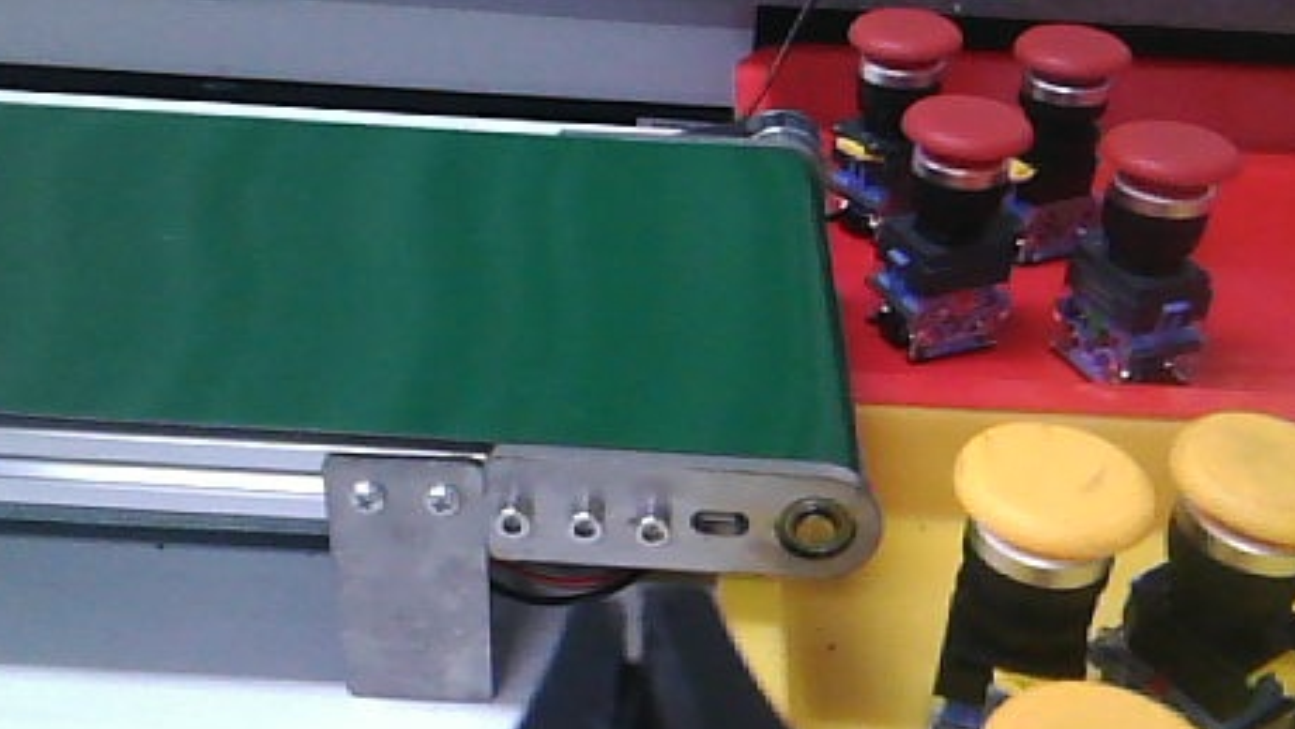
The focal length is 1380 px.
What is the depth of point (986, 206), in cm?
41.3
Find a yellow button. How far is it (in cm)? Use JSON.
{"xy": [1045, 485], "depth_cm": 26.7}
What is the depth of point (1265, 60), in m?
0.565
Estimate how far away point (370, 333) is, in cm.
31.9
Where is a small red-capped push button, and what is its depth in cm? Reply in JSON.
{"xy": [896, 35], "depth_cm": 46.7}
